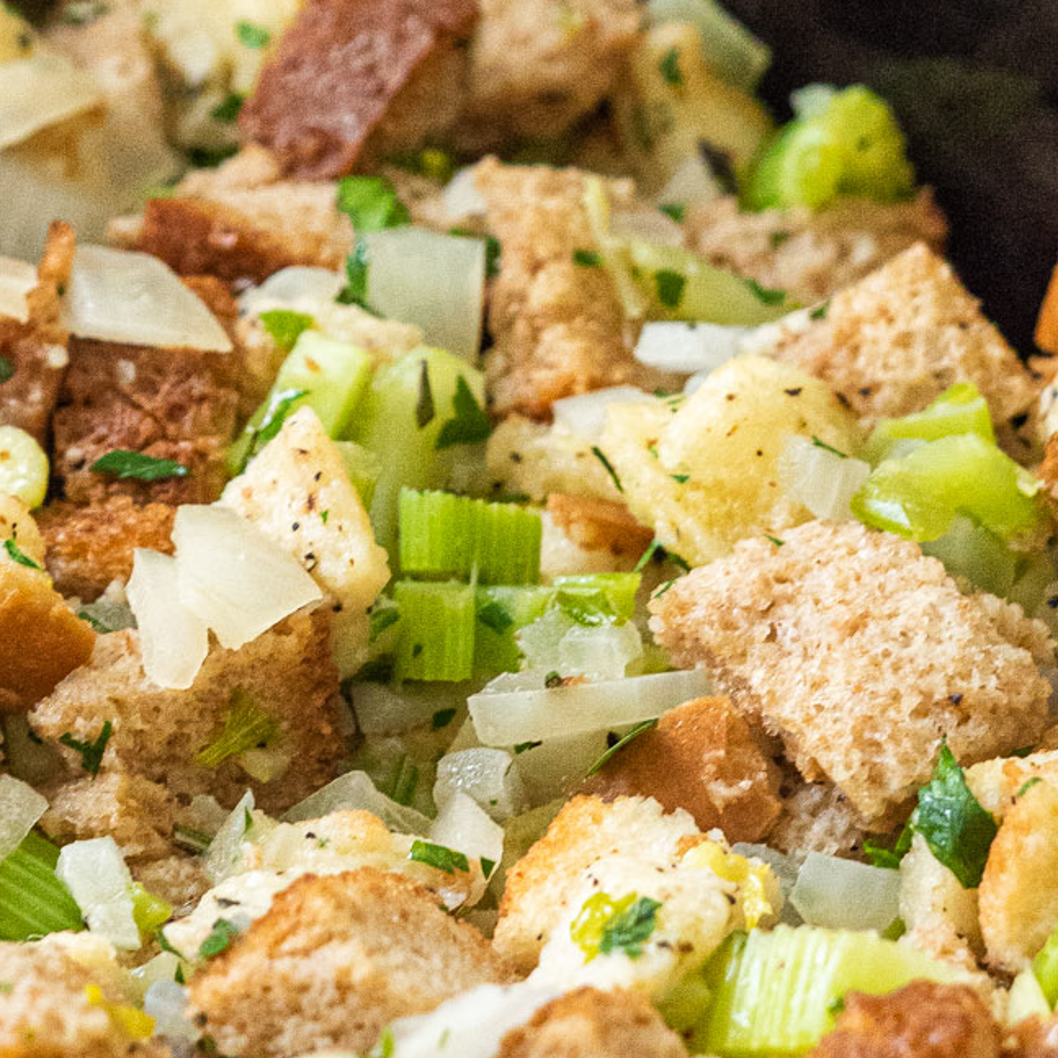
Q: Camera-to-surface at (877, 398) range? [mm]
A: 330 mm
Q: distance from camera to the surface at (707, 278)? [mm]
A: 350 mm
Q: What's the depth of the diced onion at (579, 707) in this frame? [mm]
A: 307 mm
